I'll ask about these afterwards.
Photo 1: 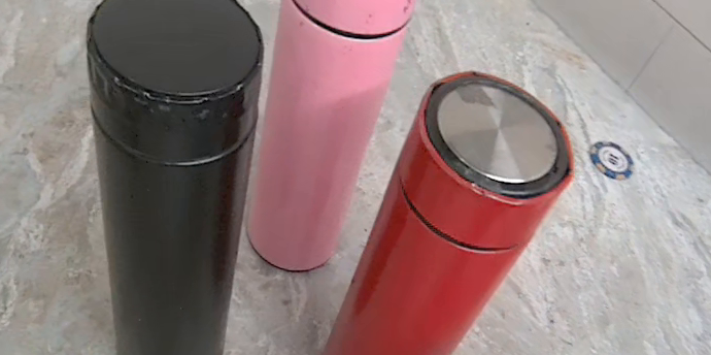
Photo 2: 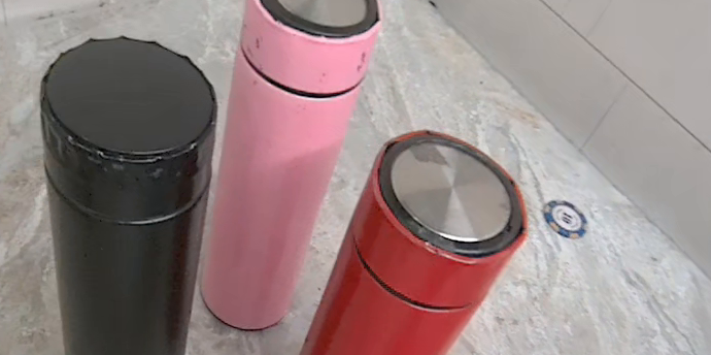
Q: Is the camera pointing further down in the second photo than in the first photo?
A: no
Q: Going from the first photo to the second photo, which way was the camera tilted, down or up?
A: up
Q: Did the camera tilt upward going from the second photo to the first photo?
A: no
